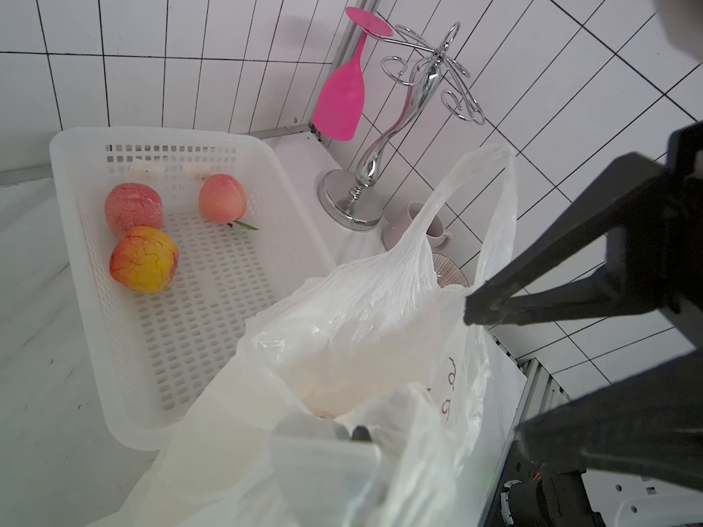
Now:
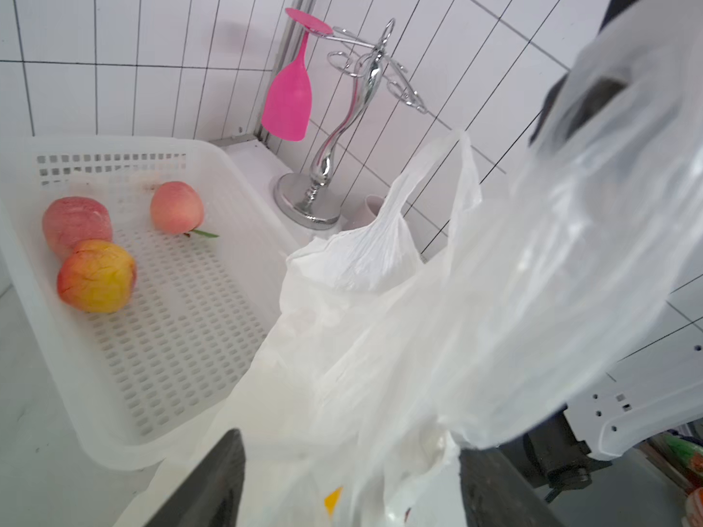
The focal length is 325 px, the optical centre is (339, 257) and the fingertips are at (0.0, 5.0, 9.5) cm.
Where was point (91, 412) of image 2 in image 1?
[116, 392]
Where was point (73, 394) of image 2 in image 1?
[103, 373]
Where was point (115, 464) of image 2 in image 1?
[129, 442]
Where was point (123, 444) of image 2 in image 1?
[138, 424]
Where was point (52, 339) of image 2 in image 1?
[93, 320]
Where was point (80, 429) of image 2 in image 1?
[105, 406]
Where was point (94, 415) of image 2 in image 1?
[118, 395]
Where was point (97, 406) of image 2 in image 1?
[122, 386]
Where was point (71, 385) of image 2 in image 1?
[103, 365]
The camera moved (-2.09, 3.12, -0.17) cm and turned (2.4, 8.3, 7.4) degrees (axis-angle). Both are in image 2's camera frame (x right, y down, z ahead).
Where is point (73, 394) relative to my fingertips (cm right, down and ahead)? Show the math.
Match in image 1: (103, 373)
Lens distortion: small
Without the rotation = (103, 373) rotated by (-2.4, -8.3, -7.4) degrees = (38, 442)
Parallax in y = 442 - 394 = 48 px
Pixels from centre = 442 - 257 = 185 px
Depth = (focal length * move down - pixels from centre * move ahead) / parallax = (325 * 3.12 - 185 * (-0.17)) / 48 = (1014 - (-31.45)) / 48 = 1045.45 / 48 = 21.8 cm
Right of the camera ~ -18.0 cm
Down from the camera ~ 8.6 cm
From the fingertips = (right, down, depth) - fingertips = (-18.0, 8.6, 21.8) - (0.0, 5.0, 9.5) = (-18.0, 3.6, 12.3) cm
Between the fingers? no
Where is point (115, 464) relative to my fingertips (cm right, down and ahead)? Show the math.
Match in image 1: (129, 442)
Lens distortion: small
Without the rotation = (129, 442) rotated by (-2.4, -8.3, -7.4) degrees = (79, 515)
Parallax in y = 515 - 464 = 51 px
Pixels from centre = 515 - 257 = 258 px
Depth = (focal length * move down - pixels from centre * move ahead) / parallax = (325 * 3.12 - 258 * (-0.17)) / 51 = (1014 - (-43.86)) / 51 = 1057.86 / 51 = 20.7 cm
Right of the camera ~ -14.5 cm
Down from the camera ~ 12.4 cm
From the fingertips = (right, down, depth) - fingertips = (-14.5, 12.4, 20.7) - (0.0, 5.0, 9.5) = (-14.5, 7.4, 11.2) cm
Between the fingers? no
